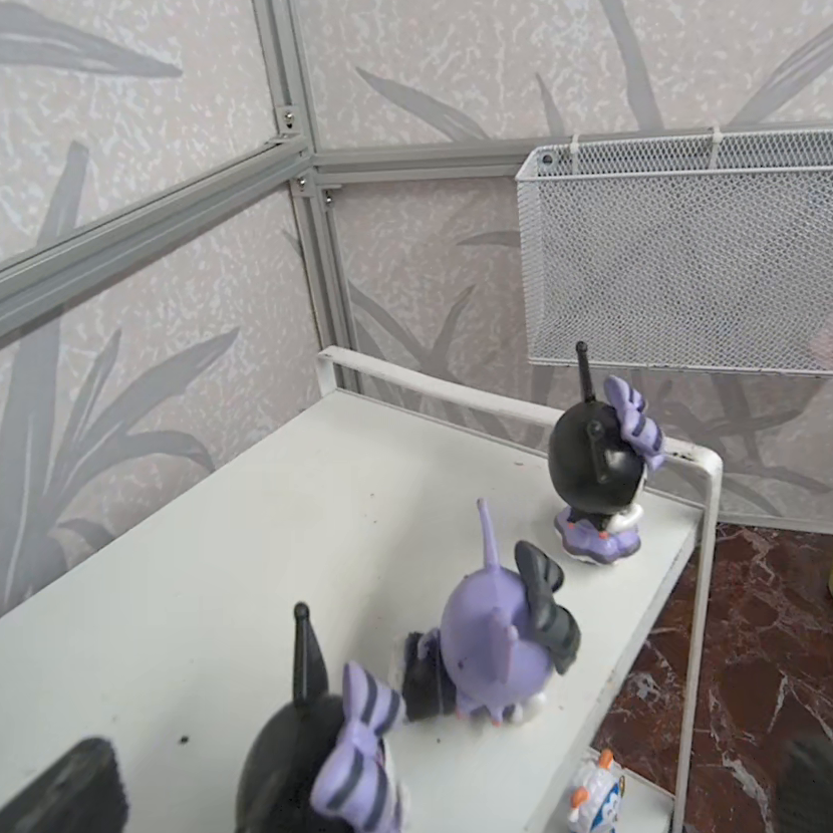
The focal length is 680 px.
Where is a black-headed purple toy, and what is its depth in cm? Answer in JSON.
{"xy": [605, 440], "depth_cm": 21.2}
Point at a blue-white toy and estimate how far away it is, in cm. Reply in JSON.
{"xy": [598, 787], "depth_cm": 30.6}
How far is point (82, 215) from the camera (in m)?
0.504
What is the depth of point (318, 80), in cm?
72.2
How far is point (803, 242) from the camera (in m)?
0.548
